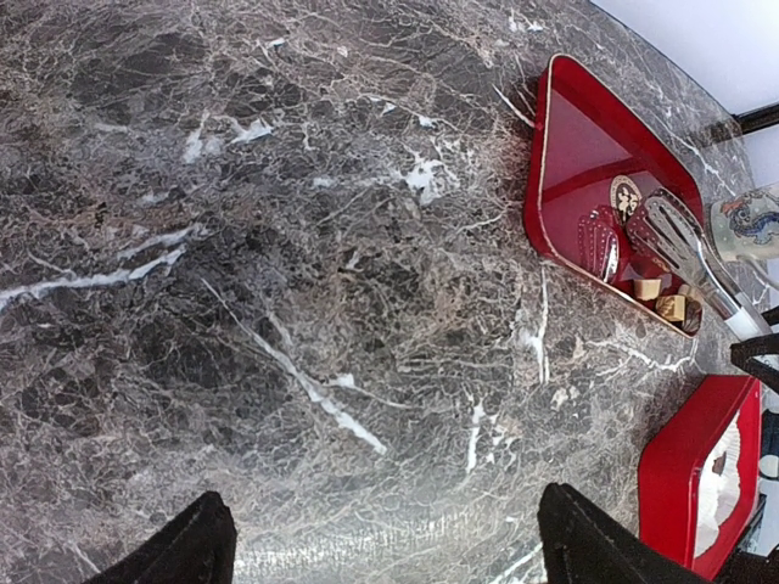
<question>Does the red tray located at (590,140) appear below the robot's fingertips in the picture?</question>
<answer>no</answer>
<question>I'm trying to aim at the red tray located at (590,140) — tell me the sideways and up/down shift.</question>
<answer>6.3 in right, 3.2 in up</answer>
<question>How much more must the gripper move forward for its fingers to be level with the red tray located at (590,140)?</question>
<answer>about 9.5 in</answer>
